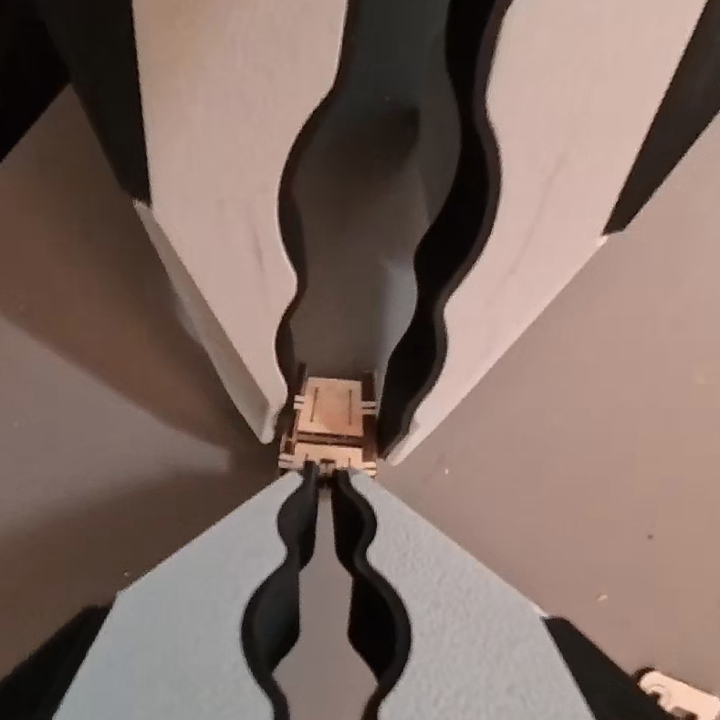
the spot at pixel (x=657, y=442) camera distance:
17.2 centimetres
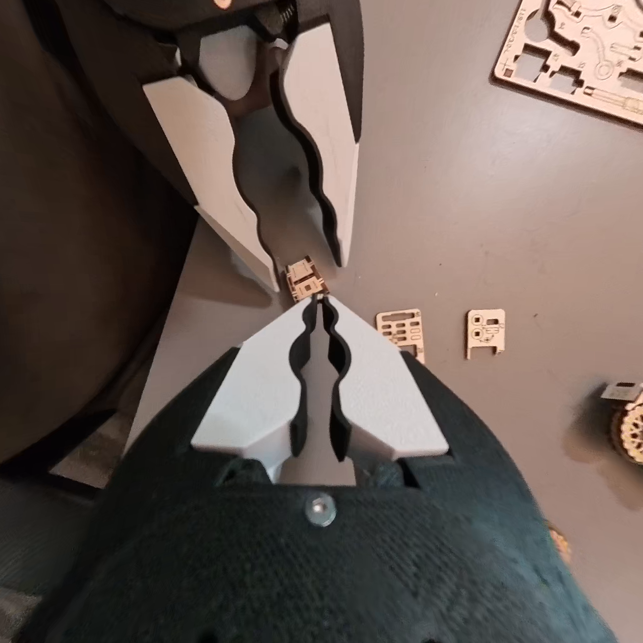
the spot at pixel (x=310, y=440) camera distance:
19.4 centimetres
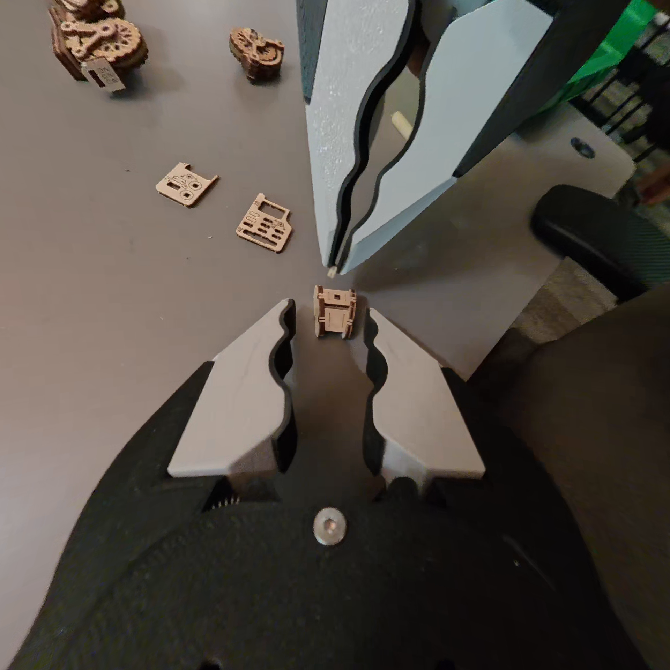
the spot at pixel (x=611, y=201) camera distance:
25.2 centimetres
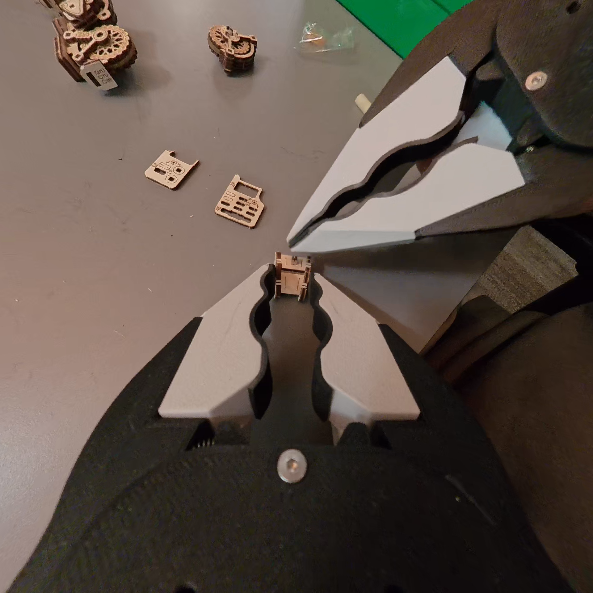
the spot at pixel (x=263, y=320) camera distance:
10.0 centimetres
